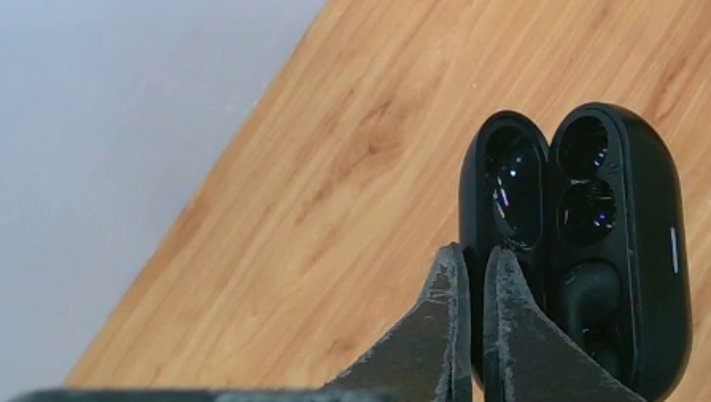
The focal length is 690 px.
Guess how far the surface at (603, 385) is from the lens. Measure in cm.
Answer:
7.6cm.
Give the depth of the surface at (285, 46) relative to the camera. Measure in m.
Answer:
0.663m.
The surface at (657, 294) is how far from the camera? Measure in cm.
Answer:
13.1cm.
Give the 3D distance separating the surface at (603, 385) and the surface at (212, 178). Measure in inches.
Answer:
24.7in.
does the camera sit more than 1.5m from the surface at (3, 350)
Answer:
No.
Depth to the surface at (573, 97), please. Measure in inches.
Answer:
18.7in.
